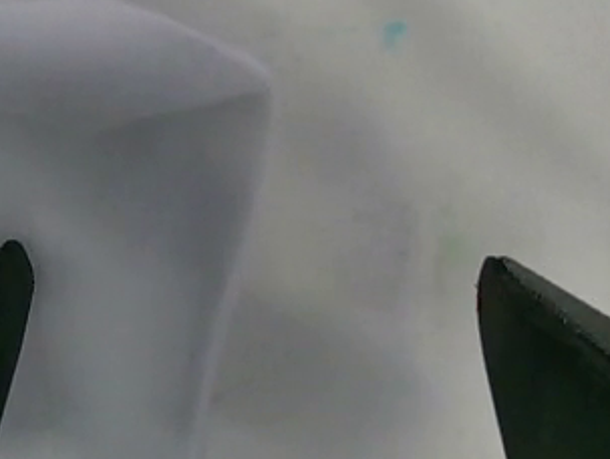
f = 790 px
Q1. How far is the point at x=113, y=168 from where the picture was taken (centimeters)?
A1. 15.6

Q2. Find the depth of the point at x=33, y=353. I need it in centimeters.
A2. 16.6

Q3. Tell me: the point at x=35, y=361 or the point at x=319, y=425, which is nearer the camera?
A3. point at x=35, y=361

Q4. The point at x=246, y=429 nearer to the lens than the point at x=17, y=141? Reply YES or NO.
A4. NO

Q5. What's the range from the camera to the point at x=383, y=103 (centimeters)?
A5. 17.1

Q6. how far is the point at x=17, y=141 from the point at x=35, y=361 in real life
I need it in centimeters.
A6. 4.9

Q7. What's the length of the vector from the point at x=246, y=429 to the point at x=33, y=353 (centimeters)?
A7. 5.6

